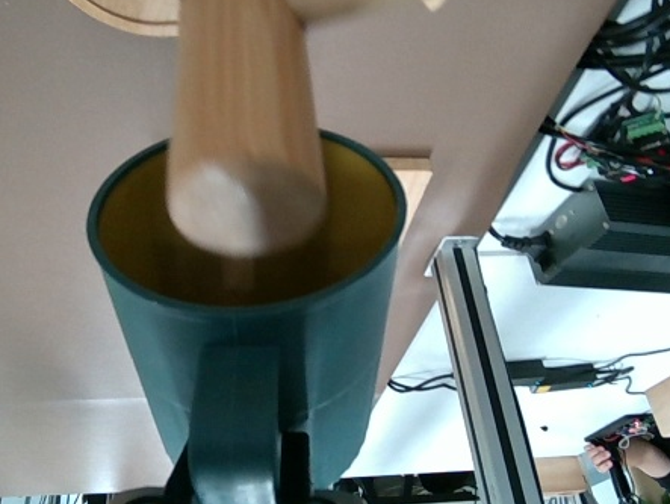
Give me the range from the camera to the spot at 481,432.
~54.3 cm.
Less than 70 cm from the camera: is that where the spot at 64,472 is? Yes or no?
No.
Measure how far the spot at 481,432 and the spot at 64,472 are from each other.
~118.6 cm.
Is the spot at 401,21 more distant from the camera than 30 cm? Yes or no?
Yes.
